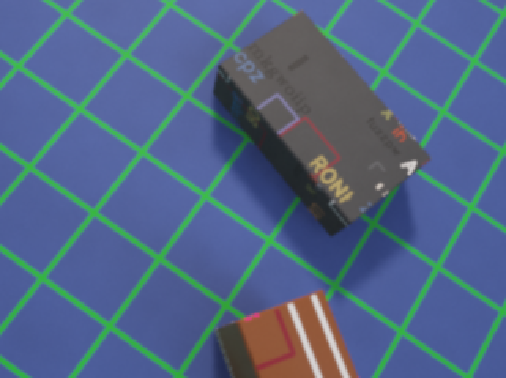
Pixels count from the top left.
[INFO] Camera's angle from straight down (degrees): 20
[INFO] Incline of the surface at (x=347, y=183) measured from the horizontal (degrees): 0
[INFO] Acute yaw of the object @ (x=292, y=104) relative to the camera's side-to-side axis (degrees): 51
